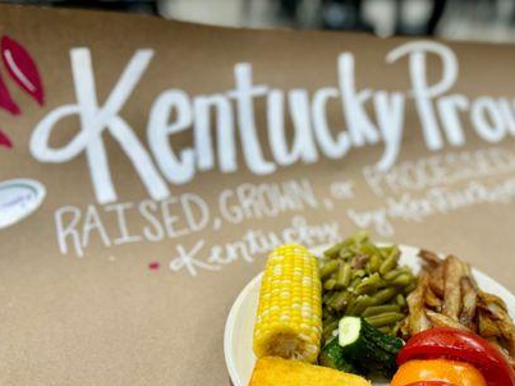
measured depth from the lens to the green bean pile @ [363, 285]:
581 millimeters
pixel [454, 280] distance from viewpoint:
599 millimeters
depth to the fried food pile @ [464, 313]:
575 millimeters
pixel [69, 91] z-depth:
743 millimeters
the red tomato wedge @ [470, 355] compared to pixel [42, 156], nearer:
the red tomato wedge @ [470, 355]
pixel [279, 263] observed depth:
573 millimeters
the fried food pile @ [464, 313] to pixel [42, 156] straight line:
413 millimeters
